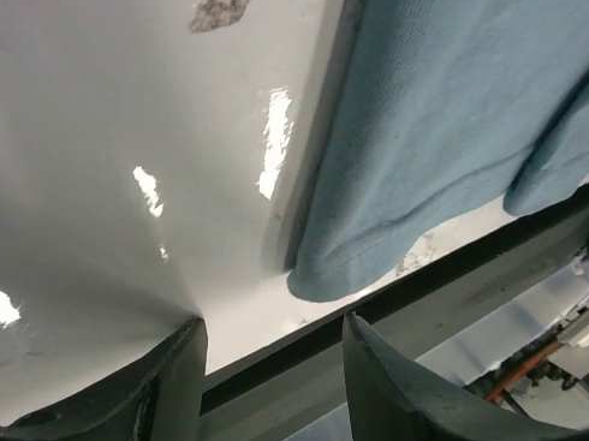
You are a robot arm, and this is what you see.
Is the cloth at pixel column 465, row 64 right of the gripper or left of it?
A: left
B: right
B: right
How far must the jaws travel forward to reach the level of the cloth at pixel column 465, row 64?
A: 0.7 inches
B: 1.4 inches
B: 1.4 inches
